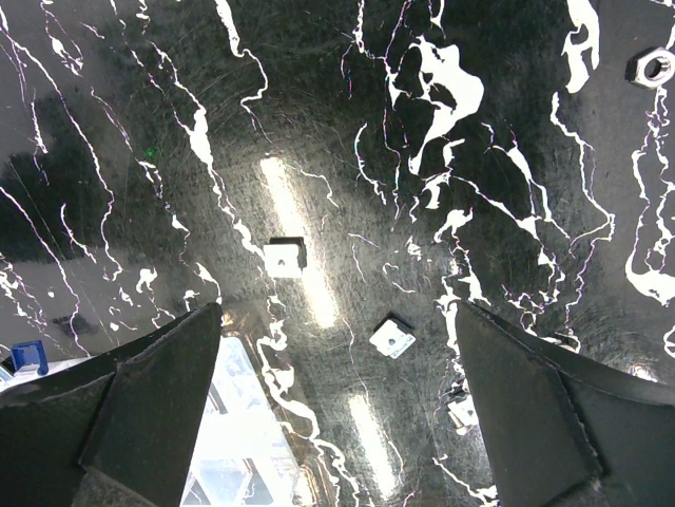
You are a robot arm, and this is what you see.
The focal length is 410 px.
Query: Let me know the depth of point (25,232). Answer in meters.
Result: About 0.264 m from the camera.
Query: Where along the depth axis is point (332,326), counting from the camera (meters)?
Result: Point (332,326) sits about 0.247 m away.
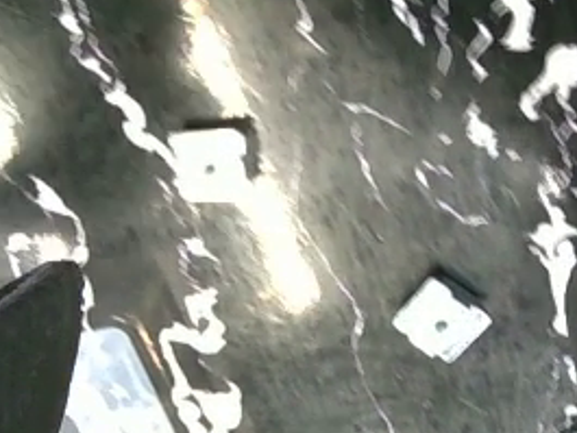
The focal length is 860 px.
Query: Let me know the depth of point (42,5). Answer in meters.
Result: About 0.224 m from the camera.
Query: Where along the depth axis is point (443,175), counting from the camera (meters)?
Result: Point (443,175) sits about 0.222 m away.
